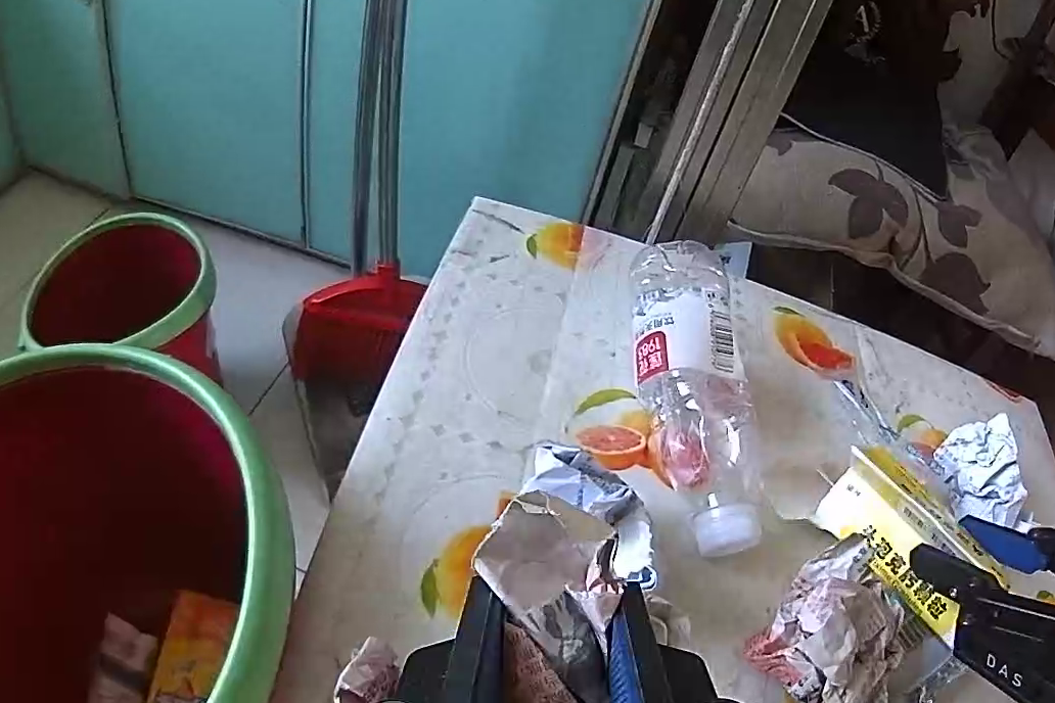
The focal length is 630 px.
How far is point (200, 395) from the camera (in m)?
0.257
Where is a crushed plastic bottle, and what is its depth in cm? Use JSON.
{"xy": [690, 372], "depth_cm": 31.4}
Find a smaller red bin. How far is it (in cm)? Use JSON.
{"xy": [133, 280], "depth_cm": 67.7}
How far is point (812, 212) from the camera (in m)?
0.621
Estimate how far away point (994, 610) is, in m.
0.205
